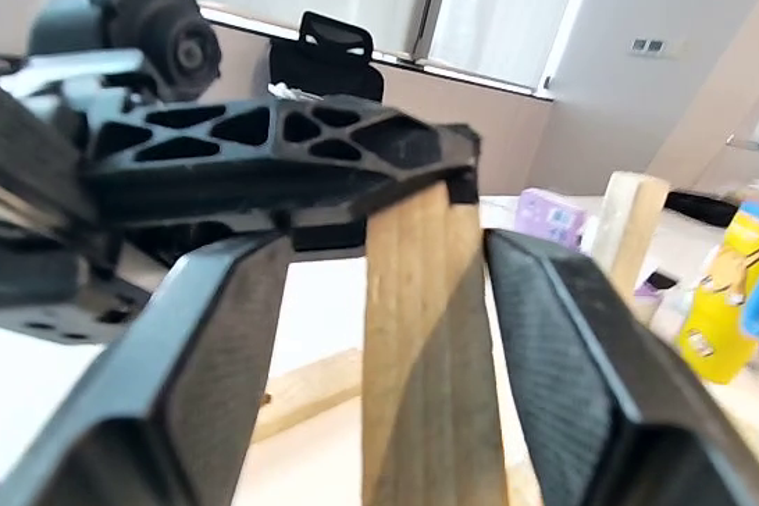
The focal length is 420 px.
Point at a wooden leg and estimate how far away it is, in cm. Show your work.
Position in the image: (424, 360)
Opposite edges: (367, 362), (492, 362)
Size in pixels = 492 − 367 = 125 px
Real size ≈ 2.7 cm
Distance = focal length × real size ÷ size in pixels = 420 × 2.7 ÷ 125 = 9.1 cm
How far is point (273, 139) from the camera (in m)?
0.10
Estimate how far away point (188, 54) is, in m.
0.15
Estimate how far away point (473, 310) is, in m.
0.10
